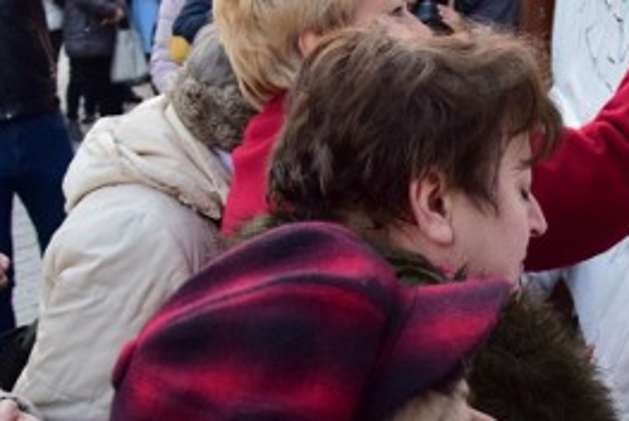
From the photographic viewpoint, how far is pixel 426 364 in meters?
0.97

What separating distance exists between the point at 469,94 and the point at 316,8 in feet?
1.91

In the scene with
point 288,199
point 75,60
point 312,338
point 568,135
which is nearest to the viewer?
point 312,338

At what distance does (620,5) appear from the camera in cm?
220

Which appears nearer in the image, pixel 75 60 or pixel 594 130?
pixel 594 130

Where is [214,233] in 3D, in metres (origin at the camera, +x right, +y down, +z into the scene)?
(-0.15, 0.04, 2.03)

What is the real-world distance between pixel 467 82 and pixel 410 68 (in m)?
0.06

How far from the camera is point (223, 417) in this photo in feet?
3.09

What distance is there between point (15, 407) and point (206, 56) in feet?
1.98

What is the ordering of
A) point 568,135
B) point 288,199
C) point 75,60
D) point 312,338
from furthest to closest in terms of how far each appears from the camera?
1. point 75,60
2. point 568,135
3. point 288,199
4. point 312,338

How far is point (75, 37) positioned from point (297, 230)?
753cm

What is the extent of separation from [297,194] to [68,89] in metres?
7.99

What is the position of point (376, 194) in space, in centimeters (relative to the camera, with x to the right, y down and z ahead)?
(6, -2, 136)

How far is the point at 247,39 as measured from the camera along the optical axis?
6.34 ft

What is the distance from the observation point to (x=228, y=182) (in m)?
2.06

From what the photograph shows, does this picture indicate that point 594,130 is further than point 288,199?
Yes

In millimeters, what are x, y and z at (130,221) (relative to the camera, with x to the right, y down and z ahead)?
(-263, 17, 1951)

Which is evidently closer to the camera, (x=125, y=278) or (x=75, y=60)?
(x=125, y=278)

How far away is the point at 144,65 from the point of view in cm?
852

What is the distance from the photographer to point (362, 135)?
135cm

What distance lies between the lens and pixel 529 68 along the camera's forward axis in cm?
142

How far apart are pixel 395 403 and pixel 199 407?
0.14 m

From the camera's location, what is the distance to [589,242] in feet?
5.71
